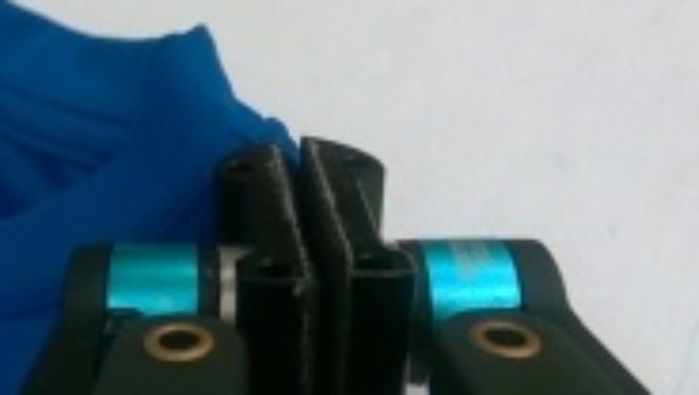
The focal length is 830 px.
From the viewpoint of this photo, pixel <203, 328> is 7.4 cm away.
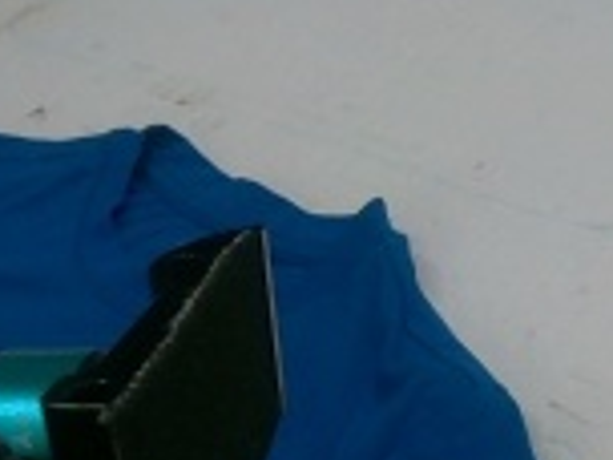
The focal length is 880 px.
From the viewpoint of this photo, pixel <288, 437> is 24.1 cm away.
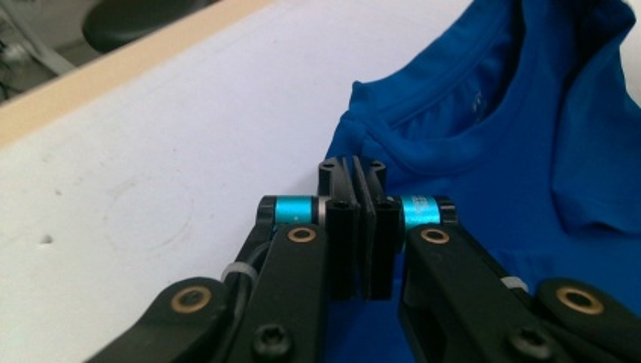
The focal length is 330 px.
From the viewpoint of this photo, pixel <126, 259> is 17.4 cm away.
